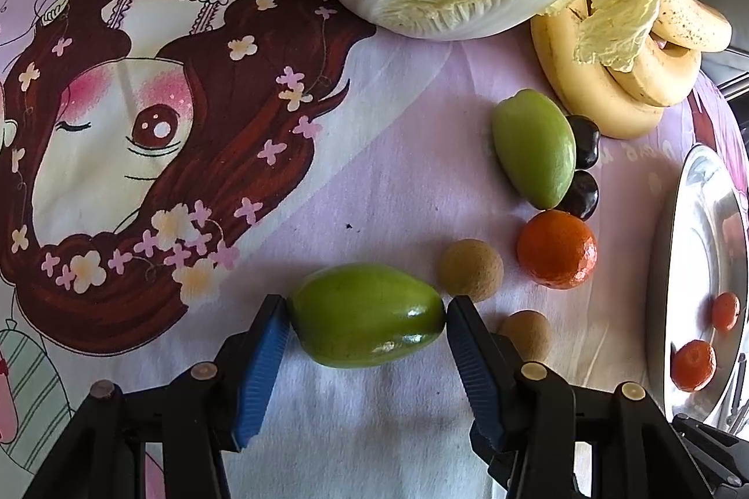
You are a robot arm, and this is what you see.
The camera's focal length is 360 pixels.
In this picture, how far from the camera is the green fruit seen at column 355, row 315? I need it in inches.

4.1 inches

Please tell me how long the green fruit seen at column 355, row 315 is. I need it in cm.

5.0 centimeters

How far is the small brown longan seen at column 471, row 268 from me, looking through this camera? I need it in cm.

12.8 centimeters

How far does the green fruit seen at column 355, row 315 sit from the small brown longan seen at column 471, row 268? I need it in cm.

5.0 centimeters

